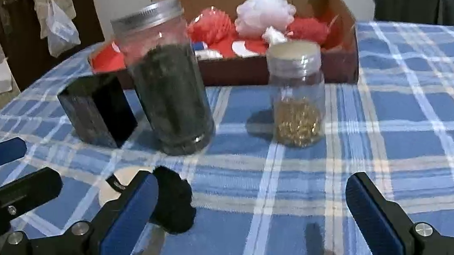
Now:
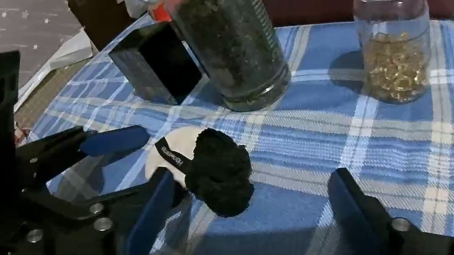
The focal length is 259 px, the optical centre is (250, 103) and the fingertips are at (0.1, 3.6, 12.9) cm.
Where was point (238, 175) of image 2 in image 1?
[185, 201]
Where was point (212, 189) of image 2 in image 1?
[165, 212]
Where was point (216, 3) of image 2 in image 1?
[169, 69]
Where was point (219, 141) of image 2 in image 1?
[170, 174]
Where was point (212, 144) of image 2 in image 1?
[165, 176]
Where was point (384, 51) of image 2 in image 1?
[289, 110]
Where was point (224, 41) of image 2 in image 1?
[171, 99]
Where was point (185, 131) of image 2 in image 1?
[132, 170]
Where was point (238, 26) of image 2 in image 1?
[182, 88]
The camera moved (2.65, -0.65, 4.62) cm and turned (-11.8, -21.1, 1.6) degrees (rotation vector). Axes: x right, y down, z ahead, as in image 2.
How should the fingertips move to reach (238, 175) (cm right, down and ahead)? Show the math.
In image 1: (185, 201)
Lens distortion: too large to triangulate
Depth: about 12.6 cm
Right of the camera = (x - centre x) * depth / focal length = (238 - 250) * 12.6 / 259 = -0.6 cm
Down from the camera = (y - centre y) * depth / focal length = (175 - 103) * 12.6 / 259 = 3.5 cm
From the fingertips = (right, down, depth) - fingertips = (-0.6, 3.5, 12.6) - (0.1, 3.6, 12.9) = (-0.7, -0.1, -0.3) cm
Between the fingers? yes
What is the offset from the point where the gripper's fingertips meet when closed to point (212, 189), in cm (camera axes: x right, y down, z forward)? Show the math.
In image 1: (165, 212)
Lens distortion: too large to triangulate
Depth: about 12.0 cm
Right of the camera: about -1.9 cm
Down from the camera: about 4.1 cm
From the fingertips = (right, down, depth) - fingertips = (-1.9, 4.1, 12.0) - (0.1, 3.6, 12.9) = (-2.0, 0.5, -0.9) cm
Between the fingers? yes
